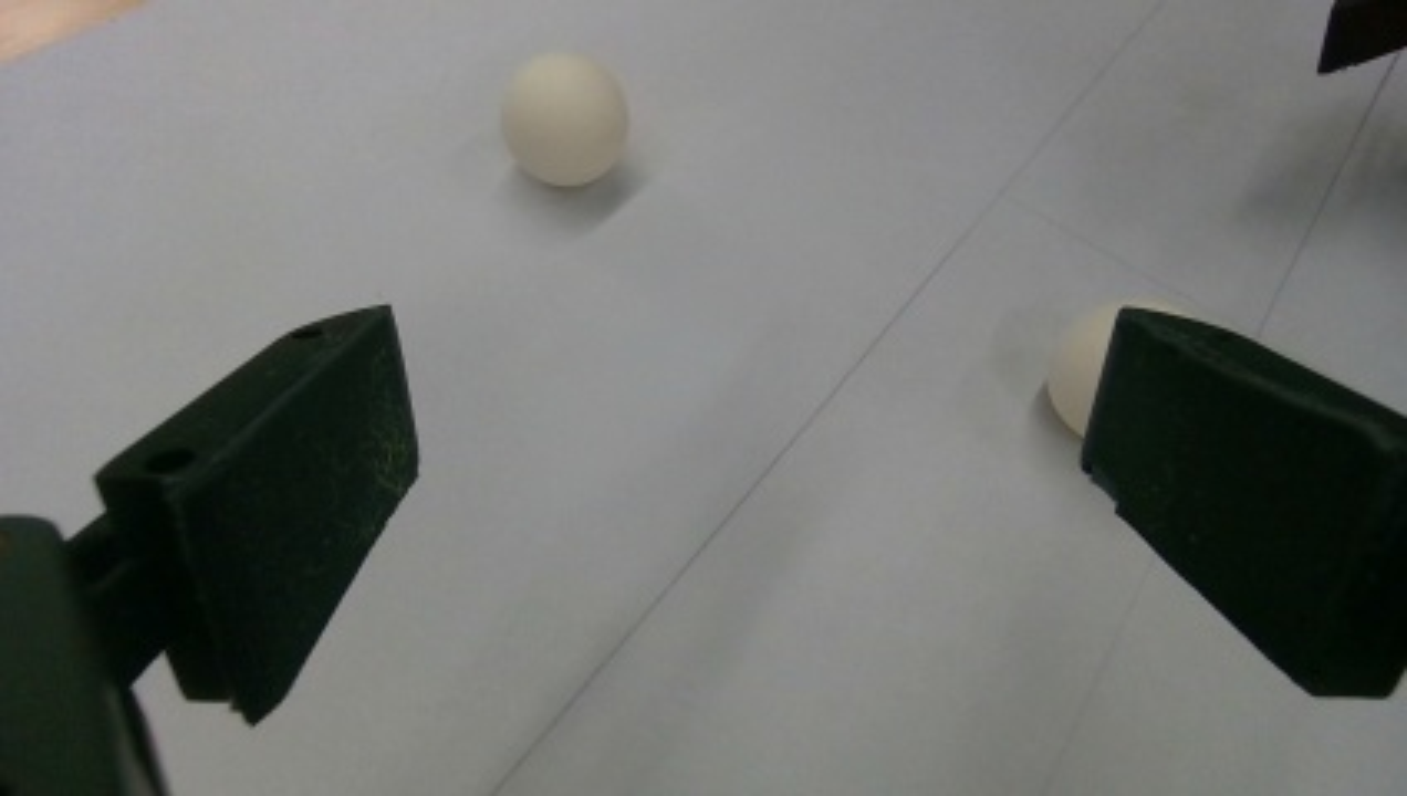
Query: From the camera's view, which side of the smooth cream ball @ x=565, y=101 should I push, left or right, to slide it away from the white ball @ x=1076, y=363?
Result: right
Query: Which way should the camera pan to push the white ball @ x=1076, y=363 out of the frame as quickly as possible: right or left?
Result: left
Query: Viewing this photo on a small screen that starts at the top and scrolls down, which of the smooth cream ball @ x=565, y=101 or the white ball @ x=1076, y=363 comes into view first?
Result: the smooth cream ball
